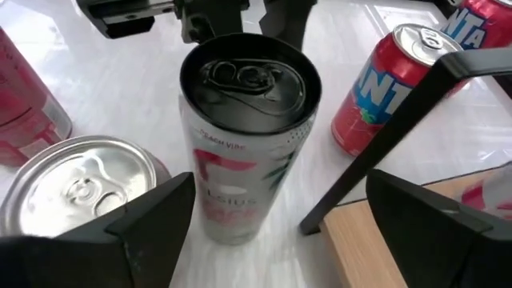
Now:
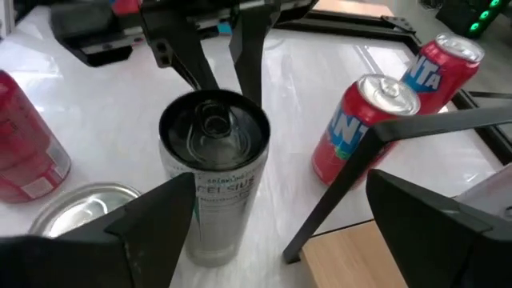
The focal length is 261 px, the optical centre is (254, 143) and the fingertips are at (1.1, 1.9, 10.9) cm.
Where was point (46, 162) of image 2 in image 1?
[43, 122]
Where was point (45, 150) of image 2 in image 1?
[40, 108]
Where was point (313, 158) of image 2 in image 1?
[333, 124]
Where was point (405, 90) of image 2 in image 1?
[448, 42]
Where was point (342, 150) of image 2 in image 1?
[370, 113]
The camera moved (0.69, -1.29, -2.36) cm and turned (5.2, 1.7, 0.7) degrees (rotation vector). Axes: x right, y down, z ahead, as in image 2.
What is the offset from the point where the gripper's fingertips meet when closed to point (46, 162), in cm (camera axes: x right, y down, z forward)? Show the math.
In image 1: (43, 122)
Lens distortion: small
With the camera's turn undone = (43, 122) rotated by (-5.2, -1.7, -0.7) degrees = (30, 148)
Parallax in x = 30 - 46 = -16 px
Pixels from centre = 30 - 254 = -224 px
Depth = (focal length * move right - pixels from centre * move ahead) / parallax = (261 * 0.69 - (-224) * (-2.36)) / (-16) = (180.09 - 528.64) / (-16) = -348.55 / (-16) = 21.8 cm
Right of the camera ~ -17.6 cm
Down from the camera ~ 1.6 cm
Offset = (right, down, depth) - fingertips = (-17.6, 1.6, 21.8) - (1.1, 1.9, 10.9) = (-18.7, -0.3, 10.9) cm
Between the fingers? no
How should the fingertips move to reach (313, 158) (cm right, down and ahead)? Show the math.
In image 1: (333, 124)
Lens distortion: small
With the camera's turn undone = (333, 124) rotated by (-5.2, -1.7, -0.7) degrees = (324, 147)
Parallax in x = 324 - 313 = 11 px
Pixels from centre = 324 - 254 = 70 px
Depth = (focal length * move right - pixels from centre * move ahead) / parallax = (261 * 0.69 - 70 * (-2.36)) / 11 = (180.09 - (-165.2)) / 11 = 345.29 / 11 = 31.4 cm
Right of the camera = (x - centre x) * depth / focal length = (313 - 254) * 31.4 / 261 = 7.1 cm
Down from the camera = (y - centre y) * depth / focal length = (158 - 143) * 31.4 / 261 = 1.8 cm
Offset = (right, down, depth) - fingertips = (7.1, 1.8, 31.4) - (1.1, 1.9, 10.9) = (6.0, -0.1, 20.5) cm
Between the fingers? no
